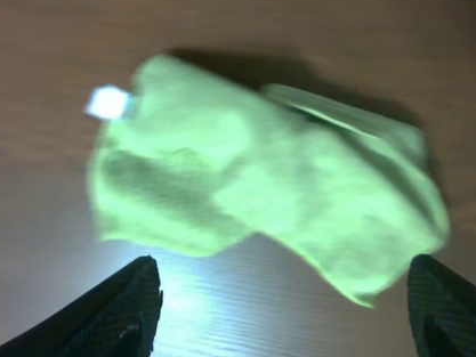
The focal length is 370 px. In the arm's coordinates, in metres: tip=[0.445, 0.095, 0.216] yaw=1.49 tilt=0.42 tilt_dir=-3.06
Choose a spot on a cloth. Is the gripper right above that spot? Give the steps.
Cloth: pixel (260, 187)
Spot straight below the gripper: (297, 190)
Gap right in the picture ≈ -0.029 m
Gap up in the picture ≈ 0.002 m
Picture right, in the arm's axes = (cos(yaw), sin(yaw)) = (cos(1.49), sin(1.49)) = (0.081, 0.997)
Picture up, in the arm's axes = (-sin(yaw), cos(yaw)) = (-0.997, 0.081)
Move = gap right × picture right + gap up × picture up = -0.029 × (0.081, 0.997) + 0.002 × (-0.997, 0.081) = (-0.004, -0.029) m
New position = tip + move = (0.445, 0.095) + (-0.004, -0.029) = (0.441, 0.066) m
Length of the move = √((-0.004)² + (-0.029)²) = 0.029 m
Lined up (within 0.02 m)? 0.029 ≥ 0.02, so no
